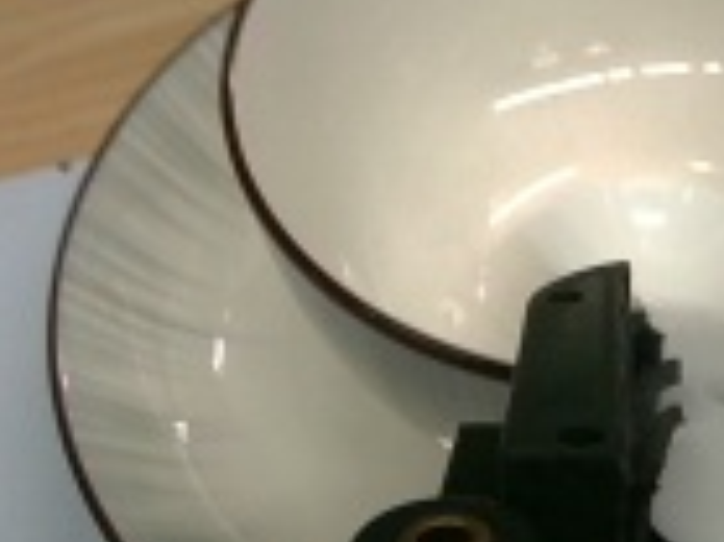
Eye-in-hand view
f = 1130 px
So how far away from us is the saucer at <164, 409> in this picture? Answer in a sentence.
The saucer at <164, 409> lies at roughly 18.6 cm from the camera.
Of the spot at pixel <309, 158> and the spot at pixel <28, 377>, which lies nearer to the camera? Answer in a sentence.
Comparing the spot at pixel <309, 158> and the spot at pixel <28, 377>, the smaller distance from the camera belongs to the spot at pixel <309, 158>.
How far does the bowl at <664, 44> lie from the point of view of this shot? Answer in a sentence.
The bowl at <664, 44> lies at roughly 19.4 cm from the camera.
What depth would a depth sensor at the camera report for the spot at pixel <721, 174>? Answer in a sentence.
The z-distance from the camera to the spot at pixel <721, 174> is 19.4 cm.
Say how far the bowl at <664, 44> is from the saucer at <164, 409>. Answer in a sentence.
Taking depth into account, the bowl at <664, 44> and the saucer at <164, 409> are 10.3 cm apart.
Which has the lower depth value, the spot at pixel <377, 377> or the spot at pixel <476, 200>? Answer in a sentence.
In the depth comparison of the spot at pixel <377, 377> and the spot at pixel <476, 200>, the closer one is the spot at pixel <377, 377>.
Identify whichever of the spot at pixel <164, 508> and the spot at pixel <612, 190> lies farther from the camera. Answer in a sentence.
Of the spot at pixel <164, 508> and the spot at pixel <612, 190>, the camera is farther from the spot at pixel <612, 190>.
